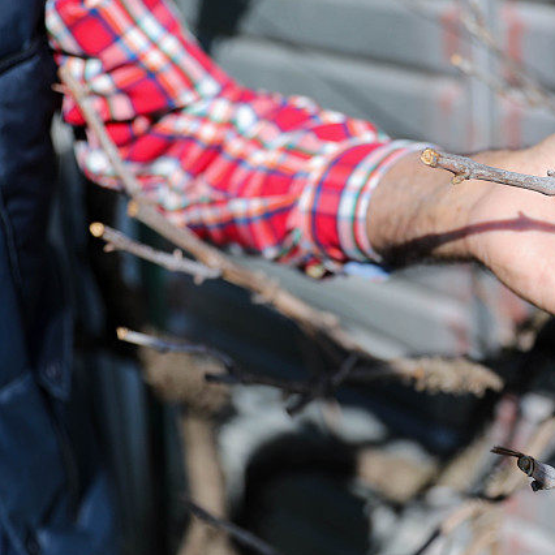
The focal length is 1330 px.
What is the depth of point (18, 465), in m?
0.876
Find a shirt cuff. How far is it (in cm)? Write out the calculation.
Position in the image: (345, 205)
Edge pixels: (309, 274), (379, 141)
Size in the image = √((379 − 309)² + (274 − 141)²) = 150 px
Physical size ≈ 9.4 cm
Depth = focal length × physical size / size in the image = 1330 × 9.4 / 150 = 83.3 cm
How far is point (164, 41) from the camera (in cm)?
87.3
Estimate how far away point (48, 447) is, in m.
0.918
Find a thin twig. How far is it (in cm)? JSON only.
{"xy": [542, 185], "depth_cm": 61.5}
